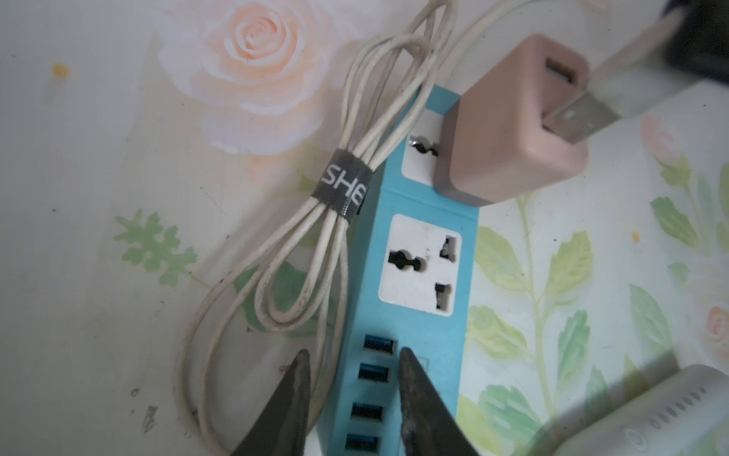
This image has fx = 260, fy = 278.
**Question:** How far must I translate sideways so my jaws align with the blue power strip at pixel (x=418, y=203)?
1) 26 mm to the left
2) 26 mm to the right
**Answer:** 2

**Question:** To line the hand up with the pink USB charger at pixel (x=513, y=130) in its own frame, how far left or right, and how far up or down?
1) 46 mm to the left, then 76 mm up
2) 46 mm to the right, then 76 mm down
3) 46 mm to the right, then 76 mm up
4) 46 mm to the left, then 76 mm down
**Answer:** 3

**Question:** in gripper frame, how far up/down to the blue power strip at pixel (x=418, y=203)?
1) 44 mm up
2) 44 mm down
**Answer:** 1

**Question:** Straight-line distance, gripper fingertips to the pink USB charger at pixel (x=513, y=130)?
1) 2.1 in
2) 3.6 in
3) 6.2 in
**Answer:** 2

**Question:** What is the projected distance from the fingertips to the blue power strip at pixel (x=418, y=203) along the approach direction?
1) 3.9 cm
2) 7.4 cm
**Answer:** 1

